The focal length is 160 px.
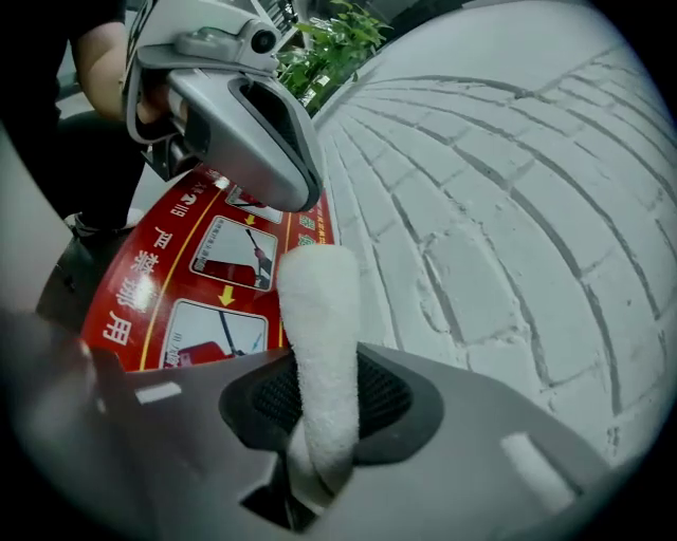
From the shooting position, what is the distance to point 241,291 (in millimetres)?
104

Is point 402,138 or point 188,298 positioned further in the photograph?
point 402,138

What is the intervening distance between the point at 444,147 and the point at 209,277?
33.2 cm

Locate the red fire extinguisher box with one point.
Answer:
(169, 285)

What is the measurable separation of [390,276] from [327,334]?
0.476 feet

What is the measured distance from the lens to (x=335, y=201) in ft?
1.258

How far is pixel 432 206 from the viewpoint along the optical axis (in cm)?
18.2

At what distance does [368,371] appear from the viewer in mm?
76

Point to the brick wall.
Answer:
(508, 211)

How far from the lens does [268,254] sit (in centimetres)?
13.5

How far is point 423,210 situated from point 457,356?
17.4 centimetres

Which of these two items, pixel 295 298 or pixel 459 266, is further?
pixel 459 266

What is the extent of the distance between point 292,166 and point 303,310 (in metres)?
0.073

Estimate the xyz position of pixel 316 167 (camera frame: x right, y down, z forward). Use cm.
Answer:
(-1.1, -5.5, 8.1)

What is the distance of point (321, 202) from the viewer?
0.836 ft

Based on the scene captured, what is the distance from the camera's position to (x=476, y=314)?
114mm

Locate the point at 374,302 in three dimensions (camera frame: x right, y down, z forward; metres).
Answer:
(0.052, 0.050, 0.205)

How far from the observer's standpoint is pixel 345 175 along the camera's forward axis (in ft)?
1.301

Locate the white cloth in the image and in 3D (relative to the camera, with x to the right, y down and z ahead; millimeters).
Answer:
(317, 308), at (-10, 23, 82)

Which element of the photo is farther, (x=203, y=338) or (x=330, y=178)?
(x=330, y=178)
